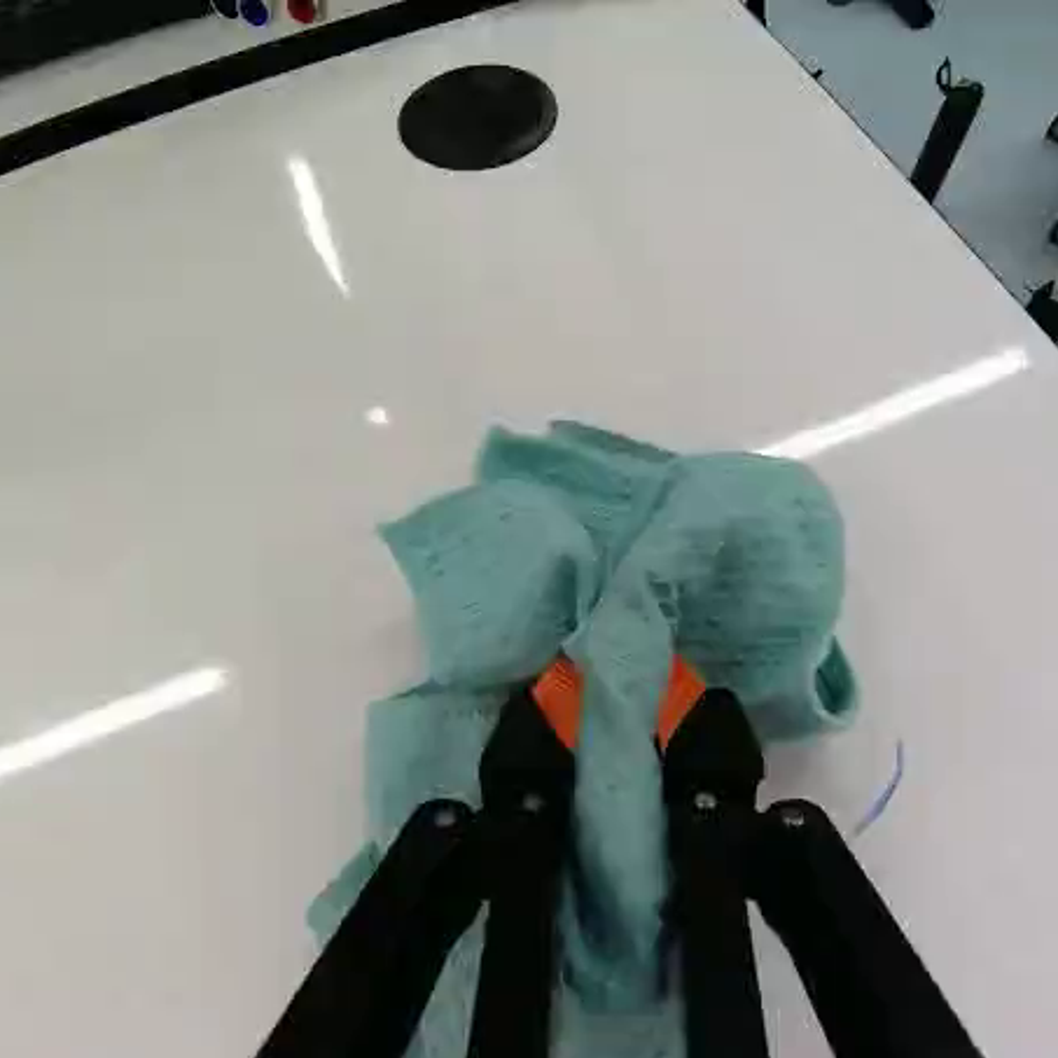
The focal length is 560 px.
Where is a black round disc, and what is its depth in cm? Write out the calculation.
Location: (477, 117)
Edge pixels: (400, 117), (554, 117)
Span in the image = 554 − 400 = 154 px
Physical span ≈ 8.9 cm
Depth = focal length × physical span ÷ span in the image = 560 × 8.9 ÷ 154 = 32.4 cm
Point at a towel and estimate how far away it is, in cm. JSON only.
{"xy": [606, 550], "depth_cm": 15.6}
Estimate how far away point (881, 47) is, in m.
1.597
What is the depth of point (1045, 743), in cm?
20.0
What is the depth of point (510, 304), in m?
0.271
